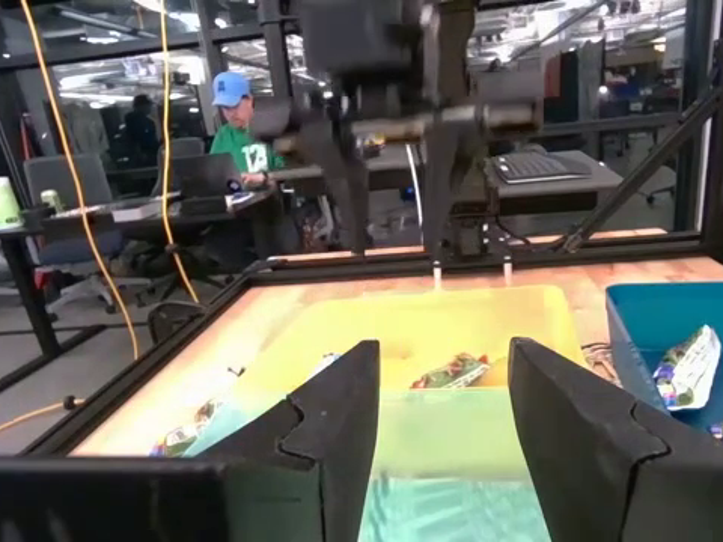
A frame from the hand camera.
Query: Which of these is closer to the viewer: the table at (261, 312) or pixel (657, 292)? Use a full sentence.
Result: Between the table at (261, 312) and pixel (657, 292), the lens is nearest to pixel (657, 292).
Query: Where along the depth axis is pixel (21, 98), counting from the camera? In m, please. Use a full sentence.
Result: From the viewpoint of this photo, pixel (21, 98) is 3.237 meters away.
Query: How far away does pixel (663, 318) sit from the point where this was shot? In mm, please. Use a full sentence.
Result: The estimated depth of pixel (663, 318) from the camera is 431 millimeters.
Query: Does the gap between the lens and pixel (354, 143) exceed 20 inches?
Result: Nope
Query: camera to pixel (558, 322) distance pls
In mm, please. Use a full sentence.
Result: The distance from the camera to pixel (558, 322) is 431 millimeters.
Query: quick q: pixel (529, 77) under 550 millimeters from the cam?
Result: Yep
